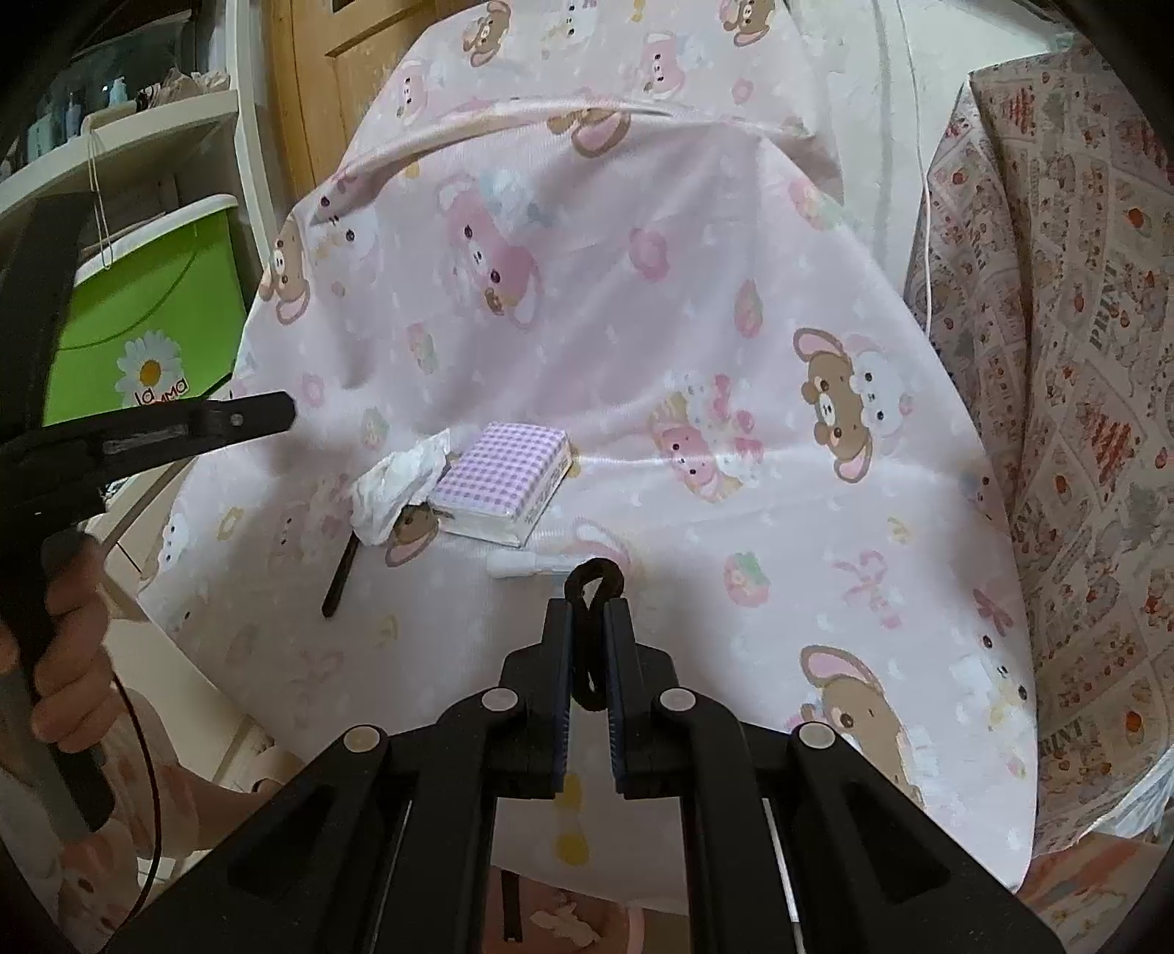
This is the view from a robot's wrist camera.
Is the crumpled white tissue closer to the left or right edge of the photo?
Left.
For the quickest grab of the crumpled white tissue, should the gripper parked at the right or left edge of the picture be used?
Left.
